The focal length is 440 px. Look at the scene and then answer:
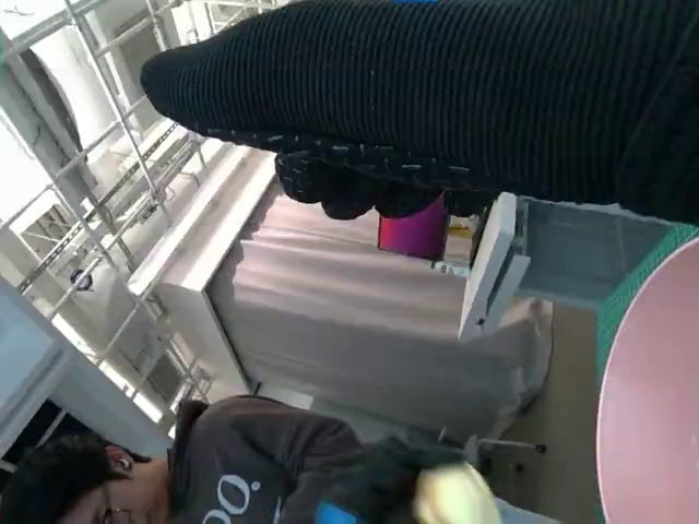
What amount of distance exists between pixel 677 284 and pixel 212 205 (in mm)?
3717

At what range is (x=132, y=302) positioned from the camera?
127.16 inches

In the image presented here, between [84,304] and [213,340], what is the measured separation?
1.247m

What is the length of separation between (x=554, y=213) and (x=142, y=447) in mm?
3266

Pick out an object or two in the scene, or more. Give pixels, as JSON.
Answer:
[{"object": "person", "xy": [165, 469]}]

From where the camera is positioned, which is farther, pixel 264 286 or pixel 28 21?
pixel 264 286

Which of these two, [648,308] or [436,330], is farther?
[436,330]

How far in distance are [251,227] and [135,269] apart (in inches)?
38.89

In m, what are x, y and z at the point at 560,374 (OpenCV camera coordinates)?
(1.405, 0.757, 2.892)

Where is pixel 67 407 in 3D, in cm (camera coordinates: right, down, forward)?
(-178.8, 93.7, 278.1)

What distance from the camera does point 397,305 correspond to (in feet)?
10.525

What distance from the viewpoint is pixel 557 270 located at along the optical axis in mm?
2146

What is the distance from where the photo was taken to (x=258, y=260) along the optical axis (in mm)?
3558

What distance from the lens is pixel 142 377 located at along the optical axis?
354.7cm

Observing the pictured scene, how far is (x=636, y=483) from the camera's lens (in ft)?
0.845

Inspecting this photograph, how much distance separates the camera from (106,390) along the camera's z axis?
8.733 feet

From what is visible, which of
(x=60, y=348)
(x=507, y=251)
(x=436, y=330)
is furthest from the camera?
(x=436, y=330)

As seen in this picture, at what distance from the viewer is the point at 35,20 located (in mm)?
2166
